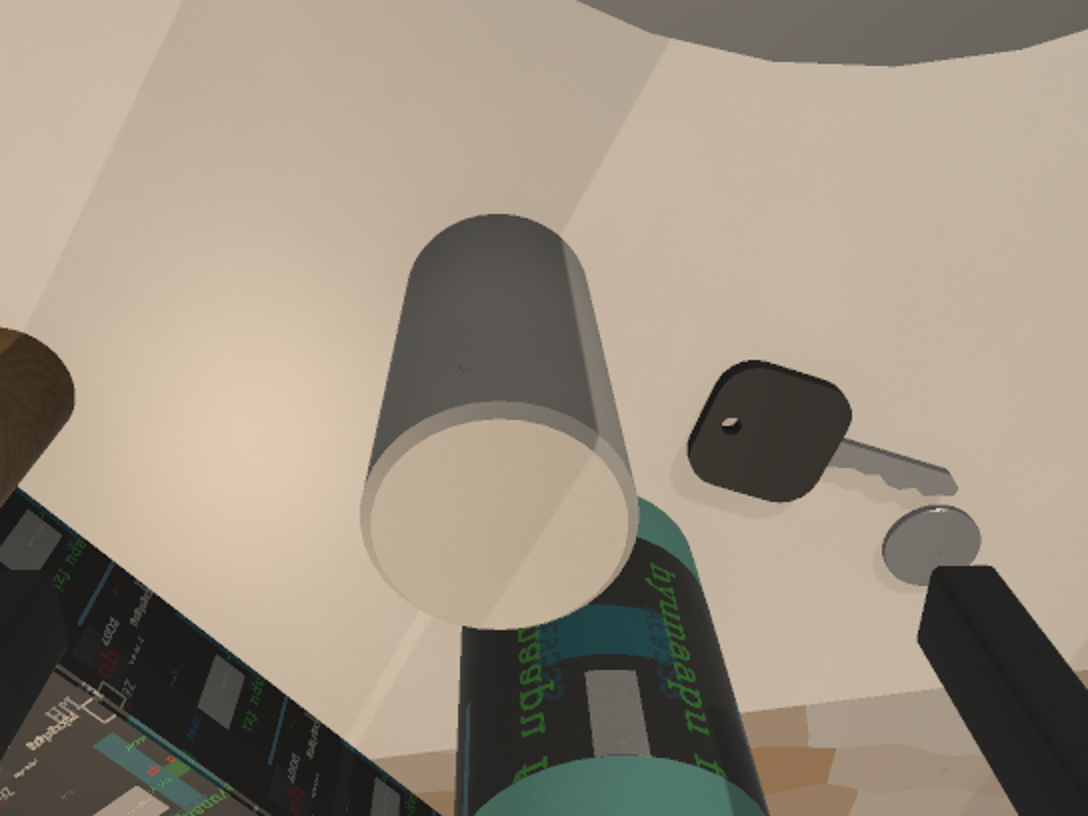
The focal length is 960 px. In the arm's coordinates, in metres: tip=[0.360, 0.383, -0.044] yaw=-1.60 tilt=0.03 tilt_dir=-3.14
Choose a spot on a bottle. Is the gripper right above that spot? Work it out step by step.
Bottle: at (609, 703)
Going straight down, the gripper lands at: (494, 587)
Offset right in the image ≈ 0.017 m
Offset up in the image ≈ -0.033 m
Image right, in the arm's axes = (cos(yaw), sin(yaw)) = (cos(-1.60), sin(-1.60)) = (-0.029, -1.000)
Image up, in the arm's axes = (-sin(yaw), cos(yaw)) = (1.000, -0.029)
Move = offset right * image right + offset up * image up = 0.017 * (-0.029, -1.000) + (-0.033) * (1.000, -0.029) = (-0.033, -0.016) m
Target = tip + move = (0.360, 0.383) + (-0.033, -0.016) = (0.327, 0.367) m
Distance to move = sqrt((-0.033)^2 + (-0.016)^2) = 0.037 m
Lined up (within 0.02 m)? 0.037 >= 0.02, so no
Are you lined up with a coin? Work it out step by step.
Coin: at (931, 543)
Going straight down, the gripper lands at: (494, 587)
Offset right in the image ≈ 0.092 m
Offset up in the image ≈ -0.046 m, after correcting for the viewing angle (in raw pixels, the point is above the landing spot)
Image right, in the arm's axes = (cos(yaw), sin(yaw)) = (cos(-1.60), sin(-1.60)) = (-0.029, -1.000)
Image up, in the arm's axes = (-sin(yaw), cos(yaw)) = (1.000, -0.029)
Move = offset right * image right + offset up * image up = 0.092 * (-0.029, -1.000) + (-0.046) * (1.000, -0.029) = (-0.049, -0.091) m
Target = tip + move = (0.360, 0.383) + (-0.049, -0.091) = (0.311, 0.292) m
Distance to move = sqrt((-0.049)^2 + (-0.091)^2) = 0.103 m
Lined up (within 0.02 m)? 0.103 >= 0.02, so no
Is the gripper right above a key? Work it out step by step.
Key: at (791, 439)
Going straight down, the gripper lands at: (494, 587)
Offset right in the image ≈ 0.059 m
Offset up in the image ≈ -0.019 m, after correcting for the viewing angle (in raw pixels, the point is above the landing spot)
Image right, in the arm's axes = (cos(yaw), sin(yaw)) = (cos(-1.60), sin(-1.60)) = (-0.029, -1.000)
Image up, in the arm's axes = (-sin(yaw), cos(yaw)) = (1.000, -0.029)
Move = offset right * image right + offset up * image up = 0.059 * (-0.029, -1.000) + (-0.019) * (1.000, -0.029) = (-0.021, -0.058) m
Target = tip + move = (0.360, 0.383) + (-0.021, -0.058) = (0.339, 0.325) m
Distance to move = sqrt((-0.021)^2 + (-0.058)^2) = 0.062 m
Lined up (within 0.02 m)? 0.062 >= 0.02, so no
